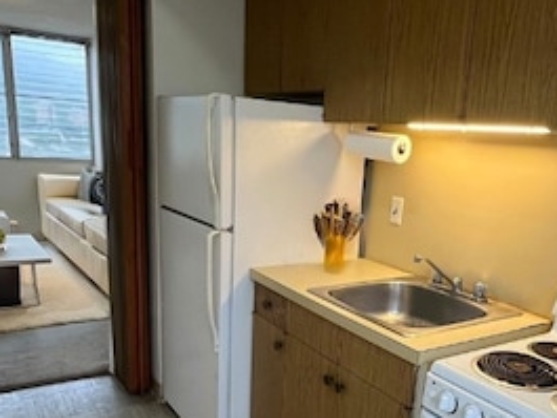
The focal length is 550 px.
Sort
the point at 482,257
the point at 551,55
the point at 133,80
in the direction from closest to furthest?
1. the point at 551,55
2. the point at 482,257
3. the point at 133,80

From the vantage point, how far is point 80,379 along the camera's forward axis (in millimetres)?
3292

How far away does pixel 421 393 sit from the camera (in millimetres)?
1451

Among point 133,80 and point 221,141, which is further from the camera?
point 133,80

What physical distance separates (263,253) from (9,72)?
20.6ft

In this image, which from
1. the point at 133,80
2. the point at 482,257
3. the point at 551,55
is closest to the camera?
the point at 551,55

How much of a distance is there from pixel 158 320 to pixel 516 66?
224cm

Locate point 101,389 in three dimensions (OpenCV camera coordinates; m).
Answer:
(-1.00, 1.06, 3.16)

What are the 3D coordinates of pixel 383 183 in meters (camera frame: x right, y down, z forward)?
(0.48, -0.09, 2.48)

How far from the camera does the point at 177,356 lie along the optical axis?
2.76m

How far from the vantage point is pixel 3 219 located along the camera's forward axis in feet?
17.6

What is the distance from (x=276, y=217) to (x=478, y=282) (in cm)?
87

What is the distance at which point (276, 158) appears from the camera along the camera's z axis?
232cm

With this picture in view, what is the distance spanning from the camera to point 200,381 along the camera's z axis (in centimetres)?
251

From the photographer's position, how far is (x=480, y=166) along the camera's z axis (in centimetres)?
201

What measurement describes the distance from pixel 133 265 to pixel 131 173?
19.2 inches

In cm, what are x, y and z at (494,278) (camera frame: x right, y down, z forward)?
(81, 26, 194)

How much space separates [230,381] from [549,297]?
137 cm

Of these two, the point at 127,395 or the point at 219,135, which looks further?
the point at 127,395

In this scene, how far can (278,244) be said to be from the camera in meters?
2.37

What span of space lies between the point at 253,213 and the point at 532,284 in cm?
111

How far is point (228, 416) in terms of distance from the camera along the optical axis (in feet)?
7.78

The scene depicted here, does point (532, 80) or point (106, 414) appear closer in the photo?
point (532, 80)
